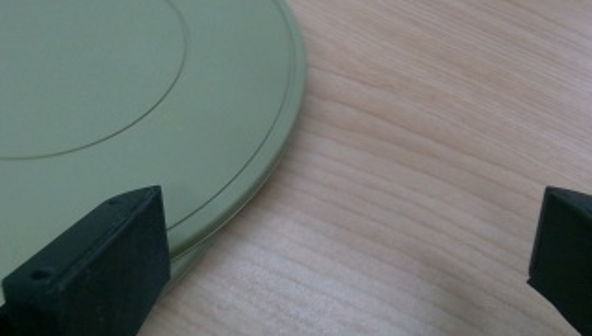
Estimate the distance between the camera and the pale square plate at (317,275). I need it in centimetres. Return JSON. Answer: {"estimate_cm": null}
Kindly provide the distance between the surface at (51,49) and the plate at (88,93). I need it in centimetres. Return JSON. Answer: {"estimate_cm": 2.5}
